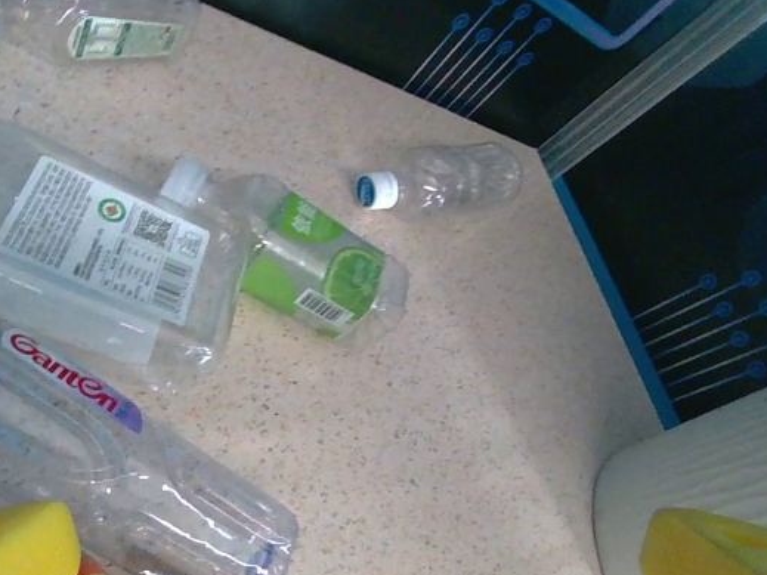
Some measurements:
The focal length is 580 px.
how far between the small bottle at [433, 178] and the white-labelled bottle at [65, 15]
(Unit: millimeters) 278 mm
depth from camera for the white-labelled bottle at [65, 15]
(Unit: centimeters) 33.1 cm
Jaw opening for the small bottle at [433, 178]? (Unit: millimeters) 53 mm
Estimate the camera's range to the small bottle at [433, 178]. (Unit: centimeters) 47.0 cm
